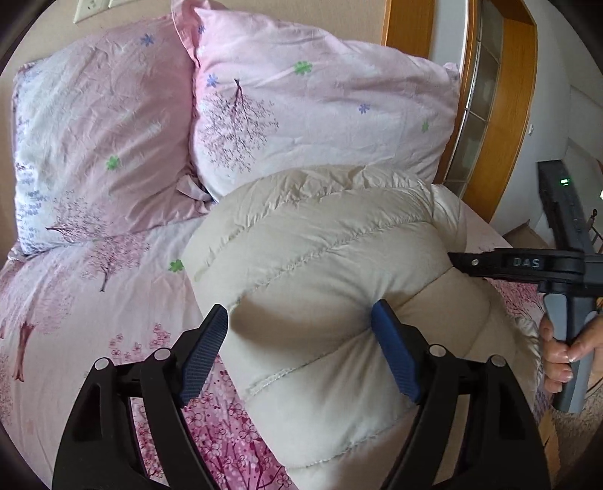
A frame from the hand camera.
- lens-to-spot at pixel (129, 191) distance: 26.4 centimetres.
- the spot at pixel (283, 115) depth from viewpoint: 30.0 centimetres.
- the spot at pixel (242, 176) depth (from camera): 33.9 centimetres.
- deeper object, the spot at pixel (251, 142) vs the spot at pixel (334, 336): The spot at pixel (251, 142).
